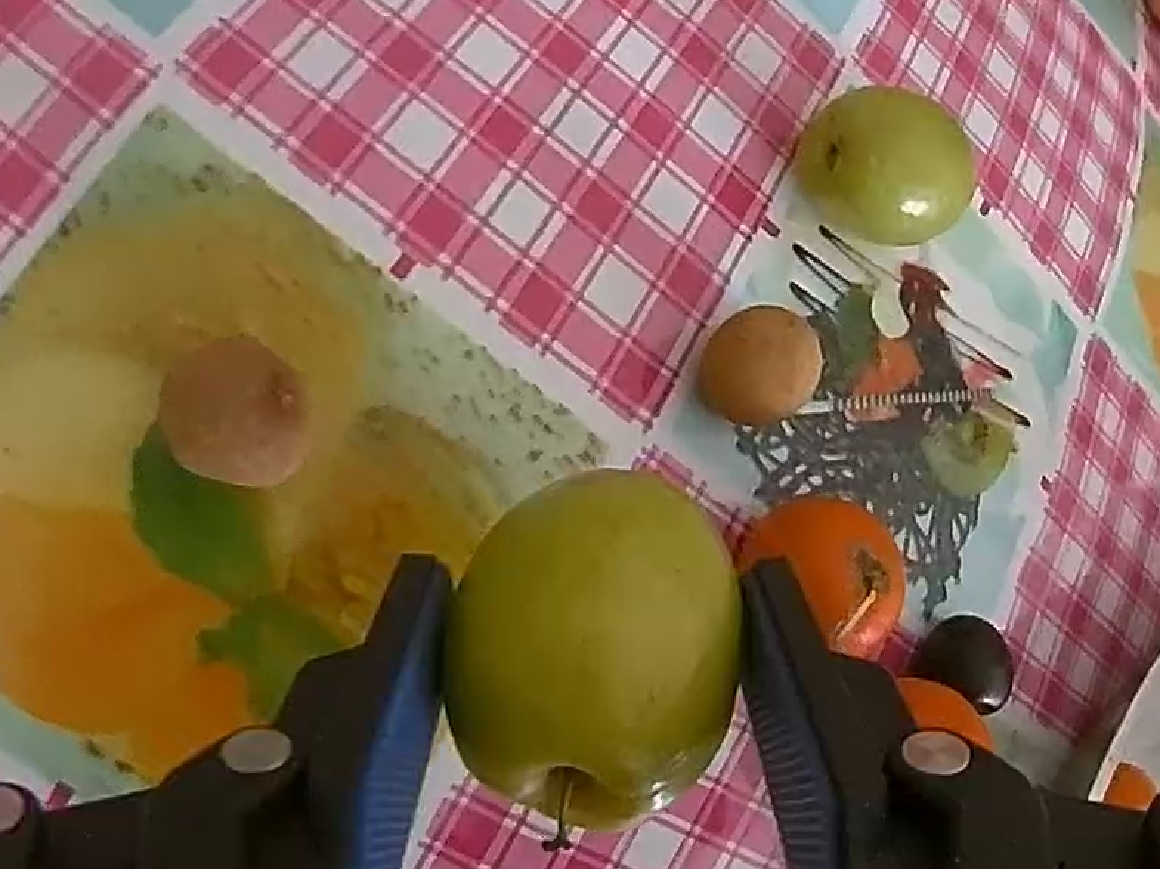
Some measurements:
(1) Looking at the picture, what's the actual width of the green fruit near (596, 605)?
Solution: 3 cm
(2) How far is the green fruit near (596, 605) from where the picture was taken?
Solution: 10 cm
(3) From the camera, how far is the small brown kiwi near (235, 418)?
Solution: 14 cm
(4) If you stretched a string from the small brown kiwi near (235, 418) straight to the green fruit near (596, 605), how long would it be?
Solution: 7 cm
